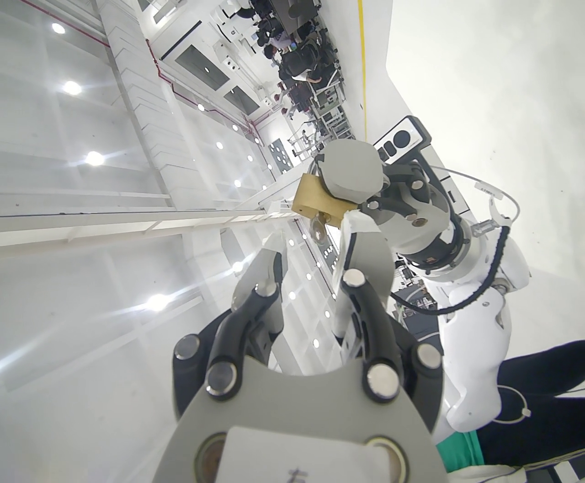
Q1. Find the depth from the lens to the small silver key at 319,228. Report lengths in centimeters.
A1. 15.2 centimetres

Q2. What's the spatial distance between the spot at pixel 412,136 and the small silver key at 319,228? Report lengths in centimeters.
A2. 16.3 centimetres

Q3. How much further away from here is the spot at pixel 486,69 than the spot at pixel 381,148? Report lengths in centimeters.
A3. 4.7 centimetres

